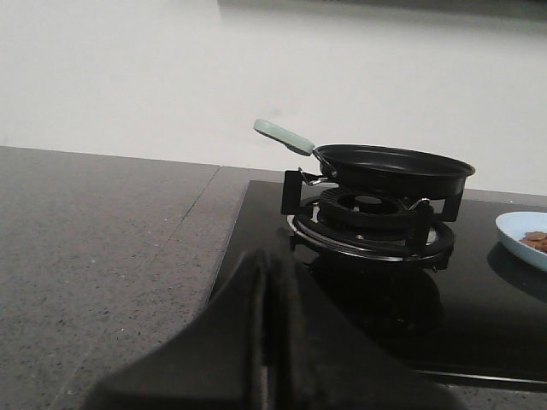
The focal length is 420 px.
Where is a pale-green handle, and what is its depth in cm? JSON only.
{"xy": [283, 136], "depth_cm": 39.5}
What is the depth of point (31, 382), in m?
0.23
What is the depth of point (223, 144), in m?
0.74
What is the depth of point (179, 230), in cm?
44.8
